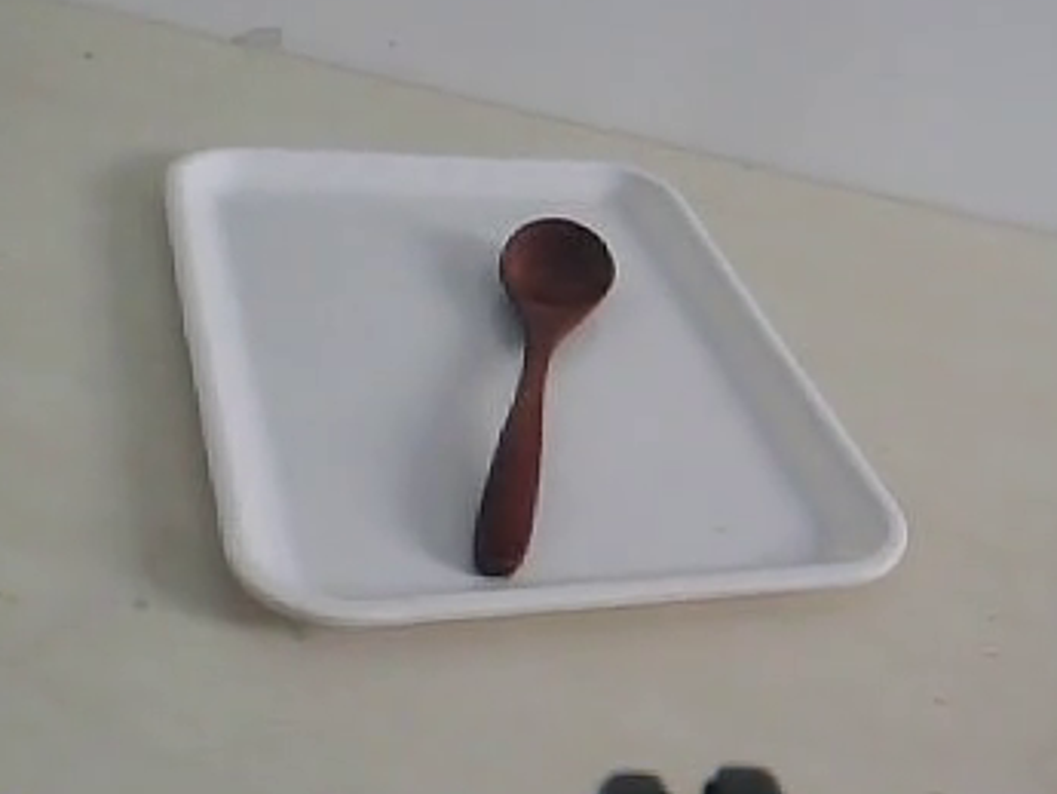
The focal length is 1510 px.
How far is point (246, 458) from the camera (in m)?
0.422
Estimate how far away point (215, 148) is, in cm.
58.0
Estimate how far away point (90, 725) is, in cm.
34.3
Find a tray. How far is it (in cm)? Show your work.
Location: (350, 326)
Opposite edges: (201, 396), (781, 347)
Span in pixels = sqrt((781 - 201)**2 + (396 - 347)**2) = 582 px
Actual span ~ 19.5 cm
Distance from the camera = focal length * actual span / span in pixels = 1510 * 19.5 / 582 = 50.6 cm
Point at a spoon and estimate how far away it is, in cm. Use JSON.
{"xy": [556, 265], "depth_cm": 52.0}
